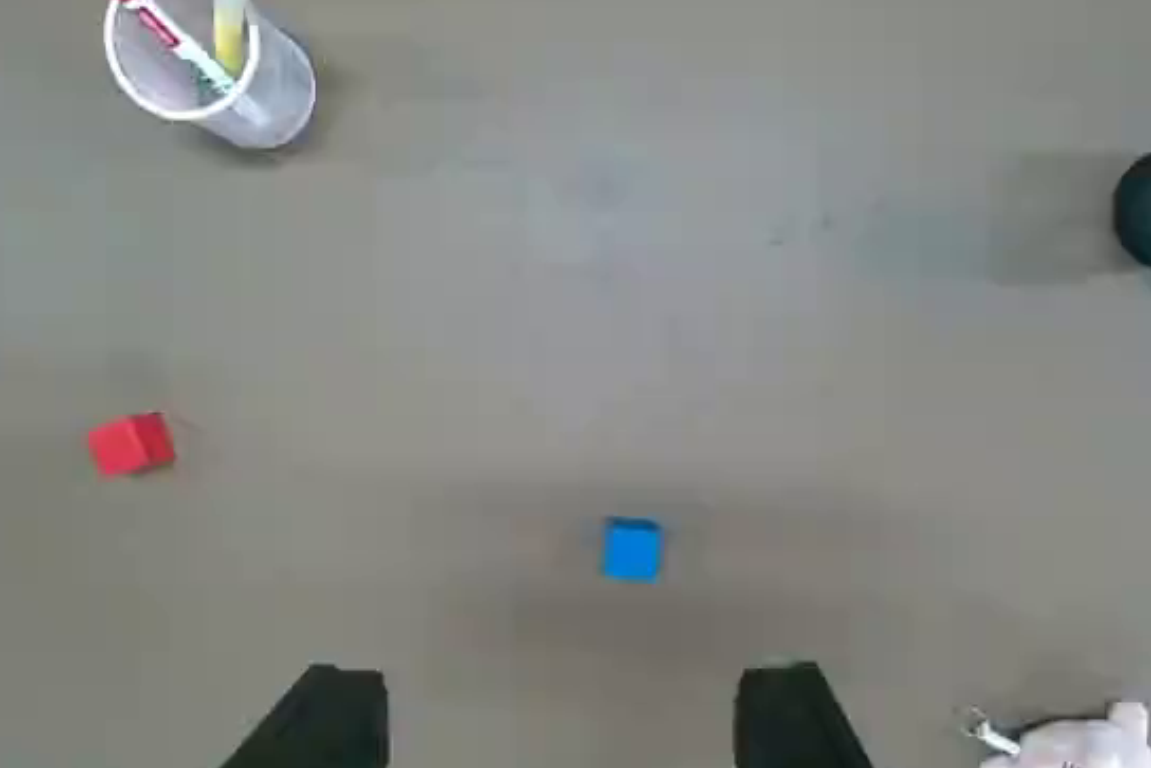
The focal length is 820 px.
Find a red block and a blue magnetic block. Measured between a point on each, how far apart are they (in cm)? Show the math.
Red block: at (132, 445), depth ~ 55.6 cm
Blue magnetic block: at (629, 540), depth ~ 56.3 cm
Gap in the image plane ~ 34.6 cm
Depth gap = 56.3 - 55.6 = 0.7 cm
Total distance = sqrt(gap in the image plane**2 + depth gap**2) = sqrt(34.6**2 + 0.7**2) = 34.6 cm
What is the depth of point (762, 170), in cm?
56.6
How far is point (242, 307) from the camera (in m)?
0.58
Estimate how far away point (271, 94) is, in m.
0.51
